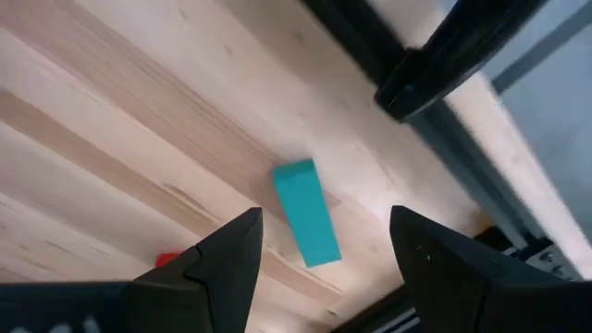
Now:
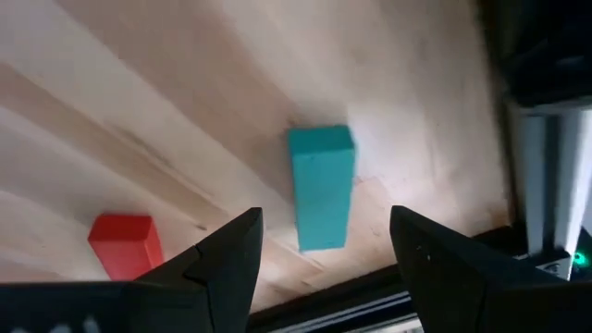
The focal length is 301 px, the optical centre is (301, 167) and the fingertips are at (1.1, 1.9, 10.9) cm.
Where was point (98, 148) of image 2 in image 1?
[157, 201]
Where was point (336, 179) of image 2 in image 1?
[311, 196]
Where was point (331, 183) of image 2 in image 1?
[309, 200]
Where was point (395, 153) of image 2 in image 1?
[356, 173]
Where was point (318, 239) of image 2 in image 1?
[317, 254]
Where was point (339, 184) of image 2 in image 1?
[316, 202]
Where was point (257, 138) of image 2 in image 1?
[254, 178]
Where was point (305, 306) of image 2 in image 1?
out of view
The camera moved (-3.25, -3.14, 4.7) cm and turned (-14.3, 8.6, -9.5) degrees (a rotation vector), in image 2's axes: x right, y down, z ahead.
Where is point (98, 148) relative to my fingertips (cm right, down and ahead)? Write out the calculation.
Match in image 1: (157, 201)
Lens distortion: small
With the camera's turn undone = (157, 201) rotated by (14.3, -8.6, 9.5) degrees = (97, 94)
Disparity in y = 94 - 148 = -54 px
Pixels from centre = 94 - 167 = -73 px
Depth = (focal length * move down - pixels from centre * move ahead) / disparity = (301 * (-3.14) - (-73) * 4.7) / (-54) = (-945.14 - (-343.1)) / (-54) = -602.04 / (-54) = 11.1 cm
Right of the camera = (x - centre x) * depth / focal length = (98 - 301) * 11.1 / 301 = -7.5 cm
Down from the camera = (y - centre y) * depth / focal length = (148 - 167) * 11.1 / 301 = -0.7 cm
Offset = (right, down, depth) - fingertips = (-7.5, -0.7, 11.1) - (1.1, 1.9, 10.9) = (-8.6, -2.6, 0.2) cm
Would the fingertips close on that exact spot? no
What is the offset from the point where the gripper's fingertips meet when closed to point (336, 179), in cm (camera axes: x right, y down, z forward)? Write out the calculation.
Match in image 1: (311, 196)
Lens distortion: small
With the camera's turn undone = (311, 196) rotated by (14.3, -8.6, 9.5) degrees = (267, 118)
Disparity in x = 267 - 336 = -69 px
Pixels from centre = 267 - 301 = -34 px
Depth = (focal length * move right - pixels from centre * move ahead) / disparity = (301 * (-3.25) - (-34) * 4.7) / (-69) = (-978.25 - (-159.8)) / (-69) = -818.45 / (-69) = 11.9 cm
Right of the camera = (x - centre x) * depth / focal length = (336 - 301) * 11.9 / 301 = 1.4 cm
Down from the camera = (y - centre y) * depth / focal length = (179 - 167) * 11.9 / 301 = 0.5 cm
Offset = (right, down, depth) - fingertips = (1.4, 0.5, 11.9) - (1.1, 1.9, 10.9) = (0.3, -1.4, 1.0) cm
Would the fingertips close on that exact spot? maybe
